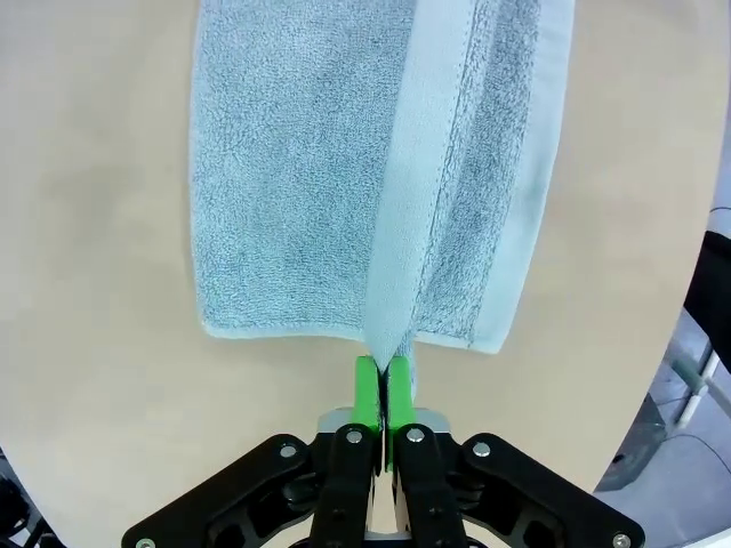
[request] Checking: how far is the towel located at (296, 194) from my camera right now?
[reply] Maybe 7.7 in.
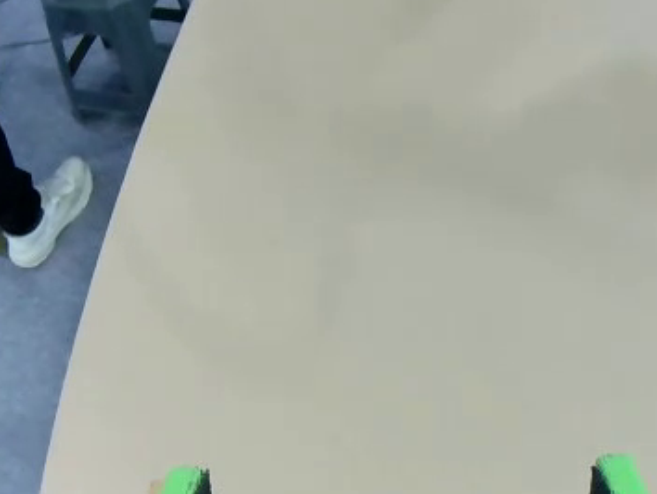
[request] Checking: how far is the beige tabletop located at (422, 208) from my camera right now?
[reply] Maybe 23.2 in.
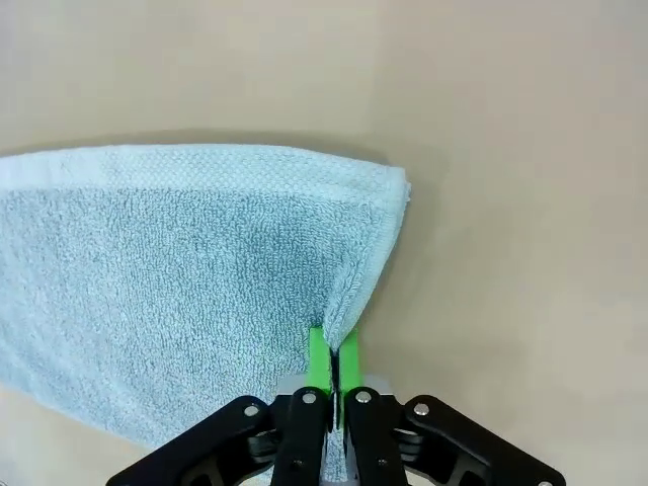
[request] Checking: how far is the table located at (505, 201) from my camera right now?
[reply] Maybe 5.2 in.
